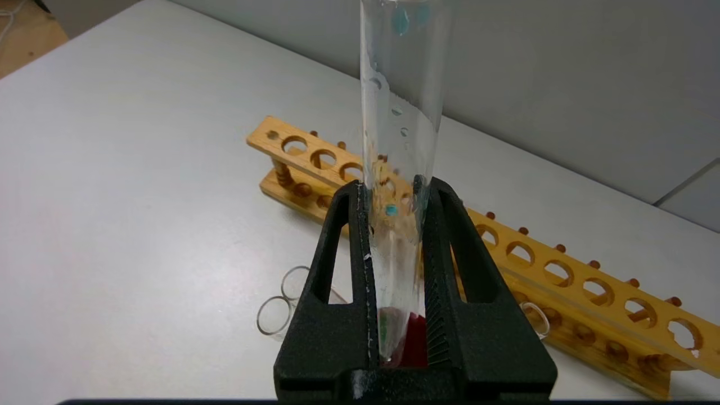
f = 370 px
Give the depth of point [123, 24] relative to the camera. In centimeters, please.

54.0

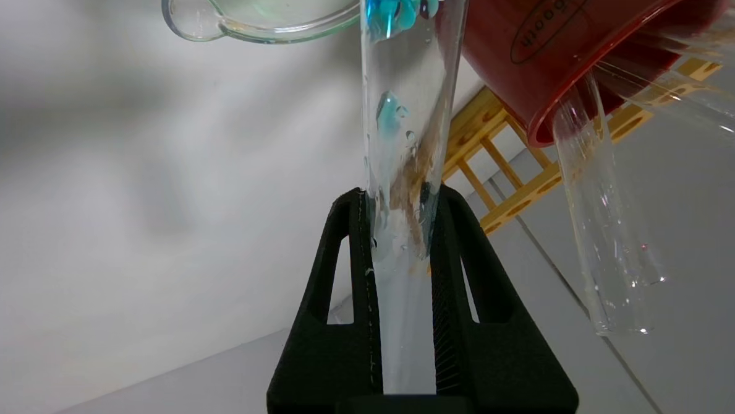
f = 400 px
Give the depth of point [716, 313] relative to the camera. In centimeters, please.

39.7

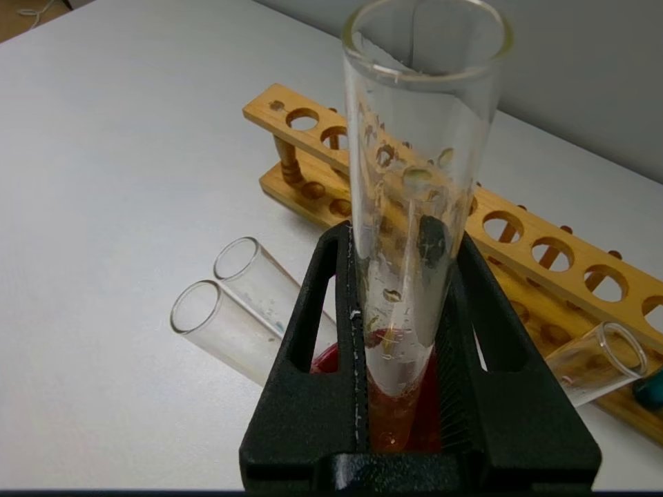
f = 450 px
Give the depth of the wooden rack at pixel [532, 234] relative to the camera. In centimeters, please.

23.9

